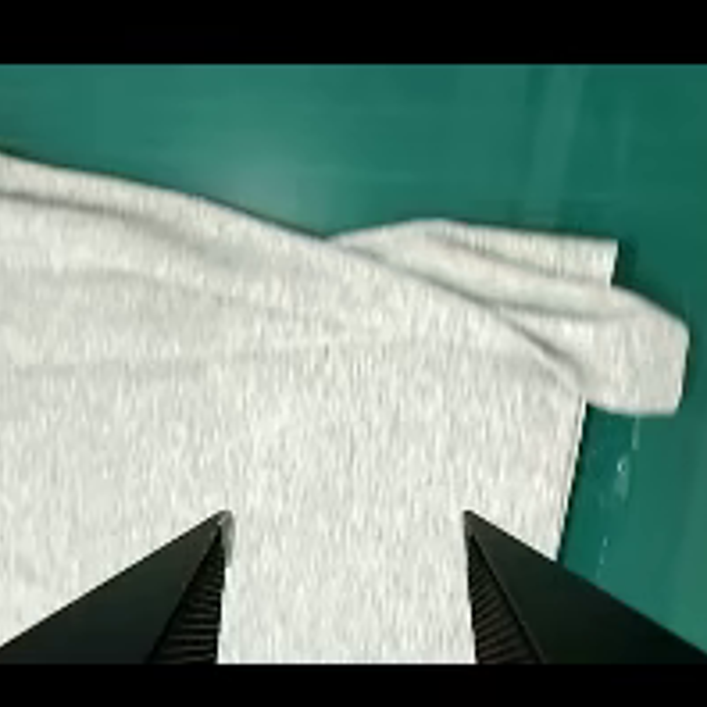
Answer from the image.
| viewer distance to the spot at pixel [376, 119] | 34.3 centimetres. |
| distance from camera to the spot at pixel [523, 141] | 33.3 centimetres. |
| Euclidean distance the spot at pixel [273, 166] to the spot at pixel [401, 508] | 15.5 centimetres. |
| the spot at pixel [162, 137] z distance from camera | 36.1 centimetres. |
